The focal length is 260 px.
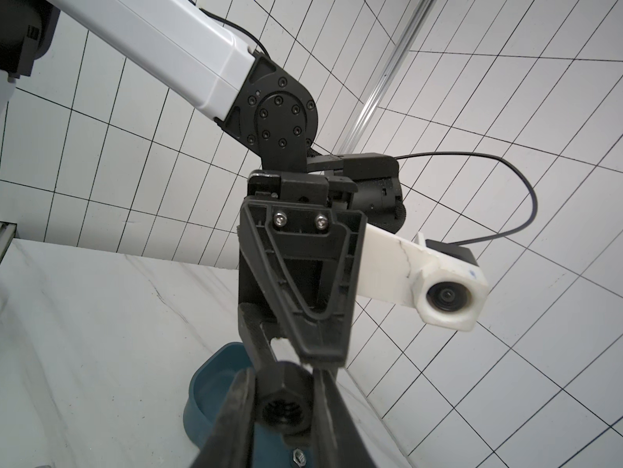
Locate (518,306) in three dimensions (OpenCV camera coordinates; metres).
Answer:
(0.379, 0.125, 0.530)

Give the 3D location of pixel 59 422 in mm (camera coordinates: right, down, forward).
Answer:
(-312, 217, 291)

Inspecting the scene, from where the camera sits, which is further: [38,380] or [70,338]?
[70,338]

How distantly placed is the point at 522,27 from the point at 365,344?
0.765m

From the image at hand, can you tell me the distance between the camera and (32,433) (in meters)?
0.269

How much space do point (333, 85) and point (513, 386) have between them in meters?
0.760

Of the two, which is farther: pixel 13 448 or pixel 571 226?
pixel 571 226

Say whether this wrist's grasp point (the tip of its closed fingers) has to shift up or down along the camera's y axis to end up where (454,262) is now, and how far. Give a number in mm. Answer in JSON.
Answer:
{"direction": "up", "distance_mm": 34}

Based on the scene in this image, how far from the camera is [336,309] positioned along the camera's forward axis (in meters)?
0.116

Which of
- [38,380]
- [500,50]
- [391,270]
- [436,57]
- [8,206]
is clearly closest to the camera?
[391,270]

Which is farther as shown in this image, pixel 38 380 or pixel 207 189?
pixel 207 189

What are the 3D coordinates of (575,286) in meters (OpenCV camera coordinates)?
(0.437, 0.081, 0.489)

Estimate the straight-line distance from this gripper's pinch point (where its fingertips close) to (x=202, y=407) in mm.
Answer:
414

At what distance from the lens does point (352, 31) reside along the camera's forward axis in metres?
0.721

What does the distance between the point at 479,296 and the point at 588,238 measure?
0.481 m

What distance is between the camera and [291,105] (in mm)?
202

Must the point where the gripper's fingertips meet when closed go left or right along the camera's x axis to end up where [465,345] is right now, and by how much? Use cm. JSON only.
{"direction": "right", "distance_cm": 32.0}

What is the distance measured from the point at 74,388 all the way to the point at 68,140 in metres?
0.428

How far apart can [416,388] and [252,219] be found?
635 millimetres

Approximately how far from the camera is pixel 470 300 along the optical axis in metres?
0.170

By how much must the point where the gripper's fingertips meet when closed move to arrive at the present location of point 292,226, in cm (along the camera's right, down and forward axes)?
(-0.2, -5.5, 6.3)

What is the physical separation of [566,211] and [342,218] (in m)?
0.555

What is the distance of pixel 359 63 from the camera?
78.0 centimetres

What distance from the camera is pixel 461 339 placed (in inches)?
22.74

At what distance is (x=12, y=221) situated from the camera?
0.471 m

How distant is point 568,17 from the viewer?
0.569 m

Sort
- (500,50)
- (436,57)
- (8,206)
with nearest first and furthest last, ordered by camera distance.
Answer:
(8,206) < (500,50) < (436,57)
